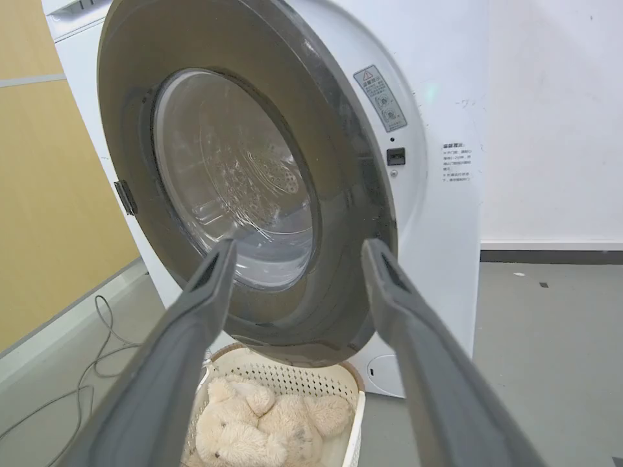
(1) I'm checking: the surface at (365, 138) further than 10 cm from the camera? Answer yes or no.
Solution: yes
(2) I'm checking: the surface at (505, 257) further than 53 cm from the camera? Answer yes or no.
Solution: yes
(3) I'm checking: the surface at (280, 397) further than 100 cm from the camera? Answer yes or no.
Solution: no
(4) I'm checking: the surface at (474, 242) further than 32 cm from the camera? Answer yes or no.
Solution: yes
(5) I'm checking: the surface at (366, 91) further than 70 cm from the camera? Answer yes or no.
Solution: no
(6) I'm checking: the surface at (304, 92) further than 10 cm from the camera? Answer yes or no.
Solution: yes
